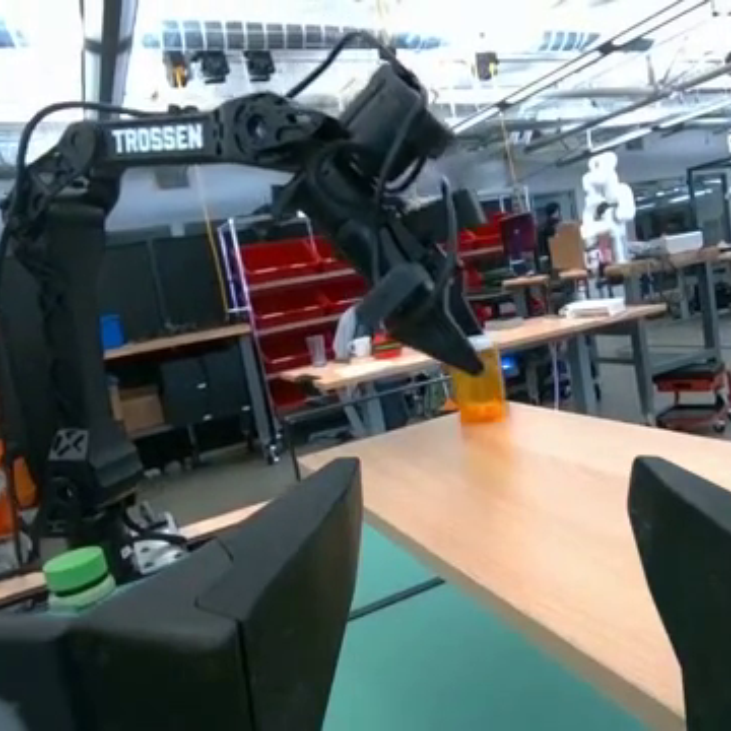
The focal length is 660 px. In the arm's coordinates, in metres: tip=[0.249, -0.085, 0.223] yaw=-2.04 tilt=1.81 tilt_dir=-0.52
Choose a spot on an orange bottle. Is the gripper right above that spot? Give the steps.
Orange bottle: pixel (480, 392)
Going straight down, the gripper lands: below the image
Error right in the image ≈ 0.020 m
Error up in the image ≈ 0.420 m
Image right, in the arm's axes = (cos(yaw), sin(yaw)) = (cos(-2.04), sin(-2.04)) = (-0.452, -0.892)
Image up, in the arm's axes = (-sin(yaw), cos(yaw)) = (0.892, -0.452)
Move = error right · image right + error up · image up = 0.020 · (-0.452, -0.892) + 0.420 · (0.892, -0.452) = (0.366, -0.208) m
Goal = tip + move = (0.249, -0.085) + (0.366, -0.208) = (0.615, -0.293) m
Distance to move = √(0.366² + (-0.208)²) = 0.421 m
Lined up (within 0.02 m)? 0.421 ≥ 0.02, so no
